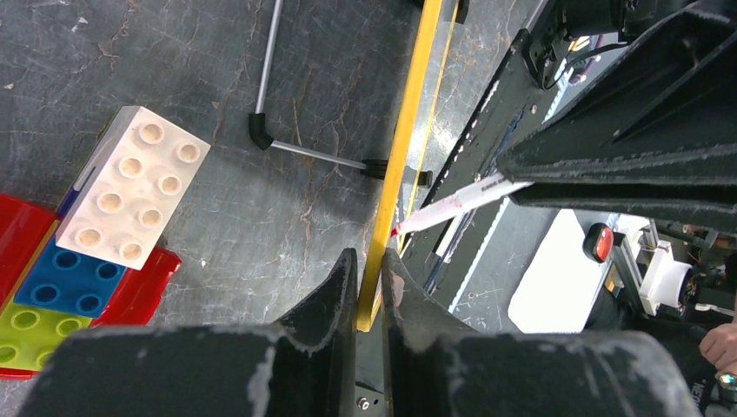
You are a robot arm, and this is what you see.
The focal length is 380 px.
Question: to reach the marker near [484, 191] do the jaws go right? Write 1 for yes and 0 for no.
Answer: 1

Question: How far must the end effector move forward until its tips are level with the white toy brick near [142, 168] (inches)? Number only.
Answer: 1

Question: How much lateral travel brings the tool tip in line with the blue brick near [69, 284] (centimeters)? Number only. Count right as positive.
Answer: -13

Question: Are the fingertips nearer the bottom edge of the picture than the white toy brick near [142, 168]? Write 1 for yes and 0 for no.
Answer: 1

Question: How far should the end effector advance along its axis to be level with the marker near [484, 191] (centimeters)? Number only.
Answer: 2

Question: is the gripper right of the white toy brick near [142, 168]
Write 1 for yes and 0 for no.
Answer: 1

